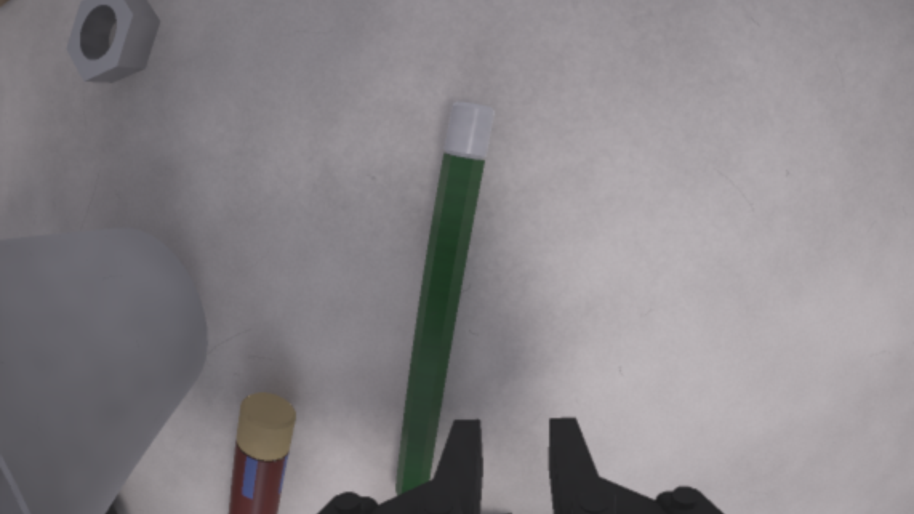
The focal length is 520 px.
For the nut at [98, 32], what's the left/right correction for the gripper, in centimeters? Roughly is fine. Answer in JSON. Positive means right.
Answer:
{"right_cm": -13}
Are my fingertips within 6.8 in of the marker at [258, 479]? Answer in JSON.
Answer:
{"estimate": true}
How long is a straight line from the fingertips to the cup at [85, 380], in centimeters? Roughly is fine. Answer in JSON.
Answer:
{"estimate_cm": 9}
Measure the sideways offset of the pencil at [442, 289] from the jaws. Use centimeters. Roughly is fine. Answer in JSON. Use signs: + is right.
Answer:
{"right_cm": -2}
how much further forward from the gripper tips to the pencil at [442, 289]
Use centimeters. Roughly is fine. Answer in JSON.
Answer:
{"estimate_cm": 3}
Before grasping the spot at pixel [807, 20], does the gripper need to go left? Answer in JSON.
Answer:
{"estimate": false}
